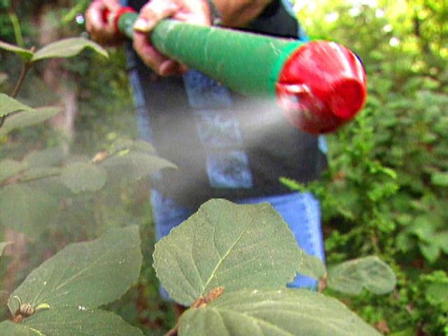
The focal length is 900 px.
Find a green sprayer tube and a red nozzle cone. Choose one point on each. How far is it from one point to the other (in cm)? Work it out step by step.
Green sprayer tube: at (267, 68), depth: about 99.4 cm
Red nozzle cone: at (321, 87), depth: about 93.2 cm
Gap in the image plane: about 5.9 cm
Depth gap = 99.4 - 93.2 = 6.2 cm
Straight-line distance = sqrt(gap in the image plane^2 + depth gap^2) = sqrt(5.9^2 + 6.2^2) = 8.6 cm
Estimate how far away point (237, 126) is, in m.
1.740
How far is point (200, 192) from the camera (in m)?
1.794
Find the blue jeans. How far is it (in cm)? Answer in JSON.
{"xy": [284, 204], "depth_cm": 184.9}
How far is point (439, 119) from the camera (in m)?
2.623
